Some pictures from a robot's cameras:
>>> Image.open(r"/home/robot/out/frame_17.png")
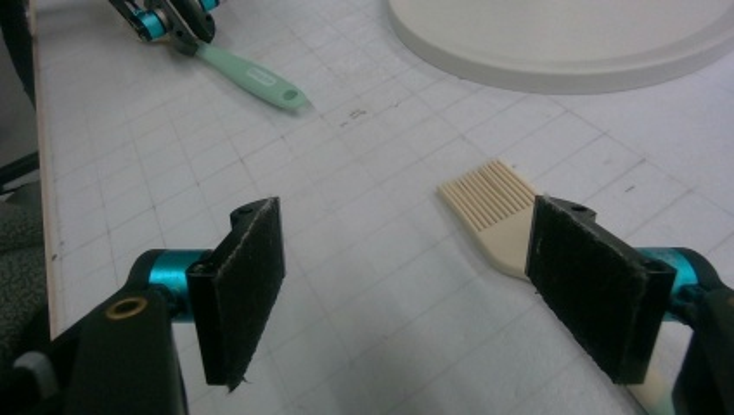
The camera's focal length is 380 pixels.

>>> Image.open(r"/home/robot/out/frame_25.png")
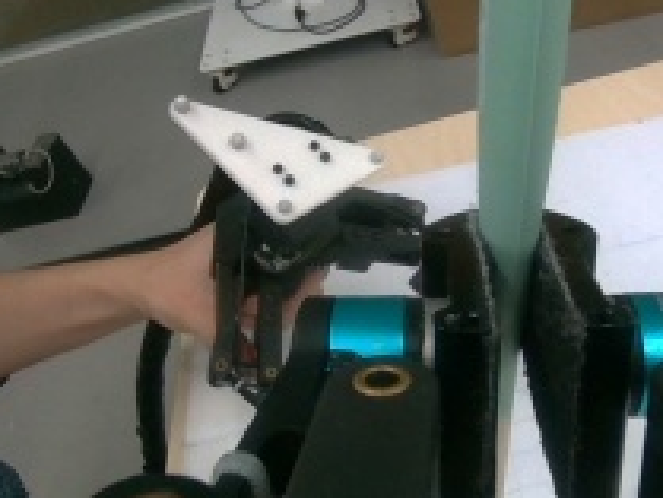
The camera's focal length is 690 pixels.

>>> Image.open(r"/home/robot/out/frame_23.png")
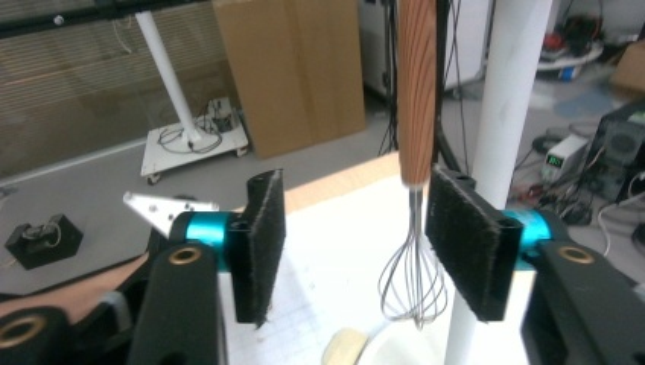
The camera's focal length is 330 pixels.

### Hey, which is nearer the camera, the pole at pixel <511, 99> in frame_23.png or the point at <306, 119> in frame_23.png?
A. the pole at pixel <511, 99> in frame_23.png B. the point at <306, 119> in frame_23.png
A

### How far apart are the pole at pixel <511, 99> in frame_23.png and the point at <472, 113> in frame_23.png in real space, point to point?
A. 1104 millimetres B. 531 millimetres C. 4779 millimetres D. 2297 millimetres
D

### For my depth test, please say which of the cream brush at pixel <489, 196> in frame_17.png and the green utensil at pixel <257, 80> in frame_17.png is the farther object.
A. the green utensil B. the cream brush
A

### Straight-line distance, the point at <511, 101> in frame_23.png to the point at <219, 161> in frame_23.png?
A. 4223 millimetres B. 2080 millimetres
B

